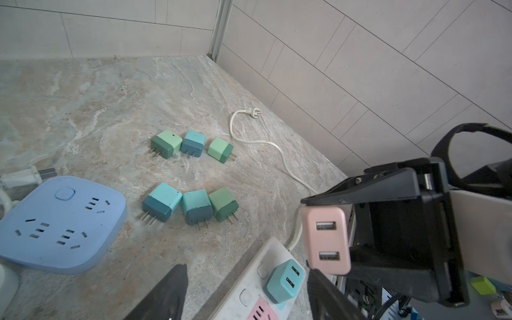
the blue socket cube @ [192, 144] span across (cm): 4.2
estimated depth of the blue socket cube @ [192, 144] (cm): 36.3
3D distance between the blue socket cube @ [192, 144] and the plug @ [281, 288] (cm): 27.9
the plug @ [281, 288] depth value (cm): 22.4
